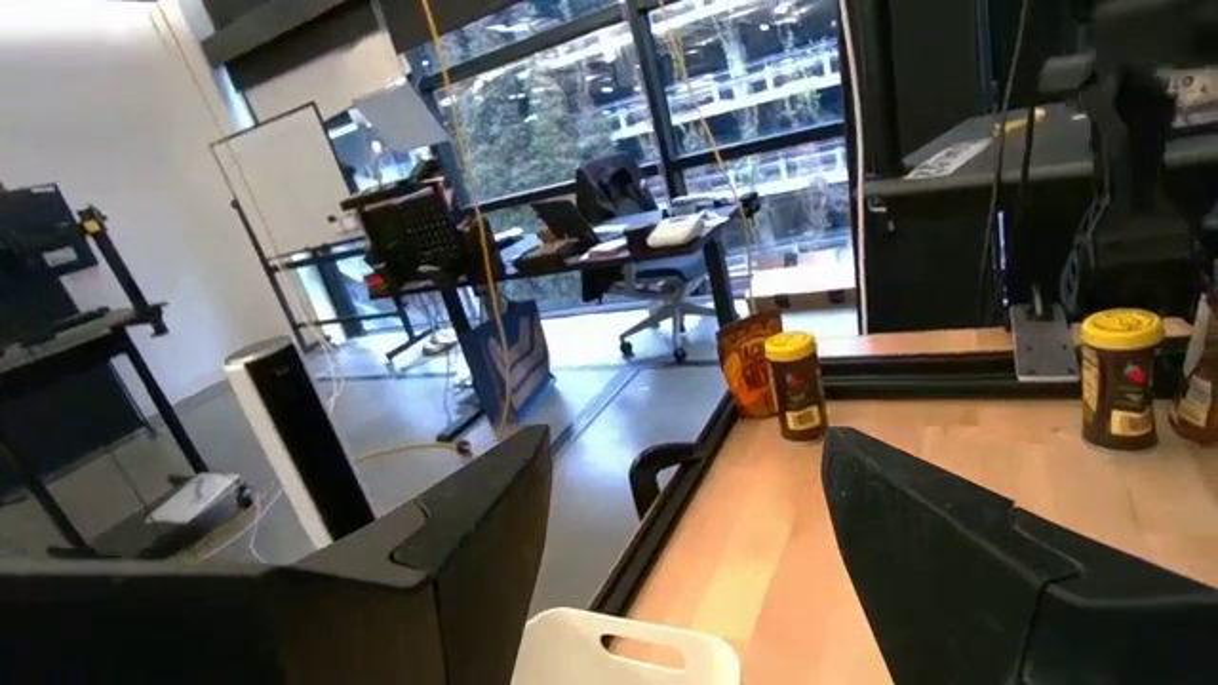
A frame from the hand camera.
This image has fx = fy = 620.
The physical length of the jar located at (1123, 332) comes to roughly 113 millimetres.
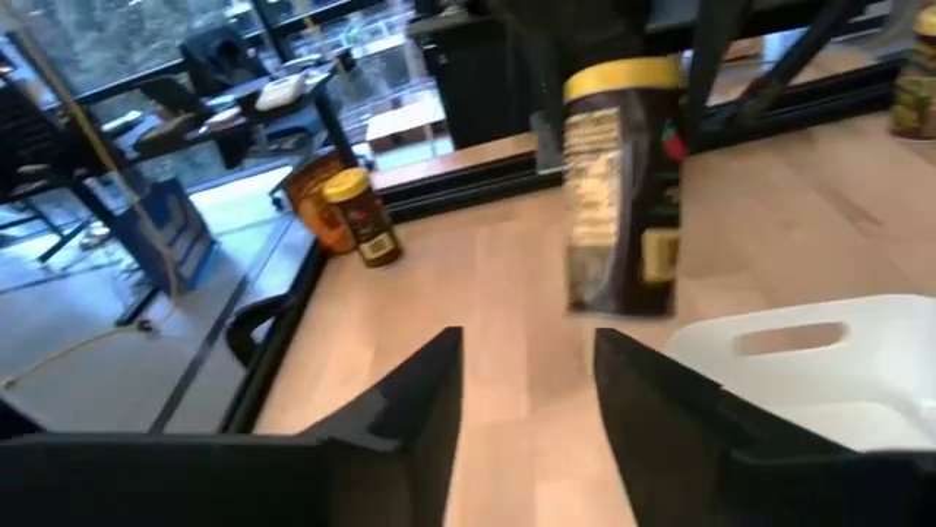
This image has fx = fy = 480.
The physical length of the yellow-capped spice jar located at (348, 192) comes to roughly 113 millimetres.
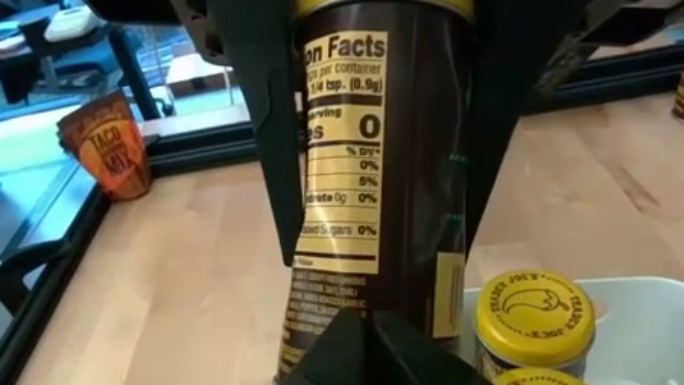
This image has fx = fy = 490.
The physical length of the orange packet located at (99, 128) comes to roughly 113 millimetres.
